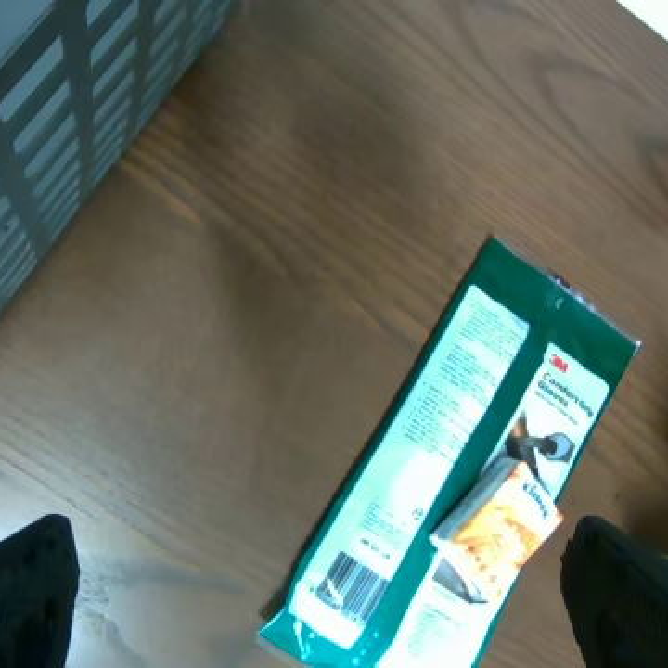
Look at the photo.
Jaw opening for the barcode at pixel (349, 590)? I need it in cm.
3.7 cm
